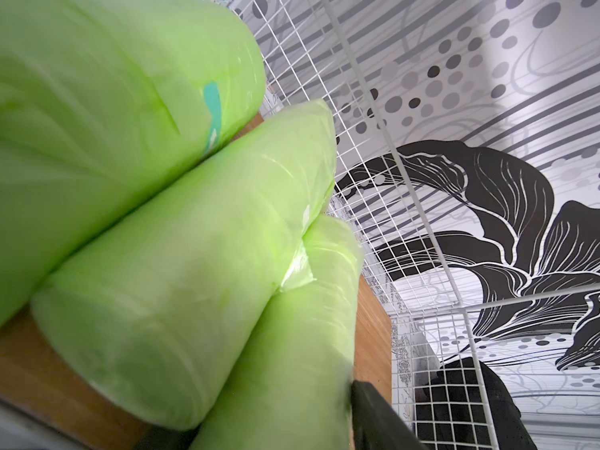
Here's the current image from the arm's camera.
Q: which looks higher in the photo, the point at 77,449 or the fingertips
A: The fingertips
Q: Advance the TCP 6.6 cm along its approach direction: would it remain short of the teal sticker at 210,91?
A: No
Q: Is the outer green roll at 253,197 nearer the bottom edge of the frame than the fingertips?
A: No
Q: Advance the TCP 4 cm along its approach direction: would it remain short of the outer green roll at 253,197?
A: No
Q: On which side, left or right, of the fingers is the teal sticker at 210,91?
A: Left
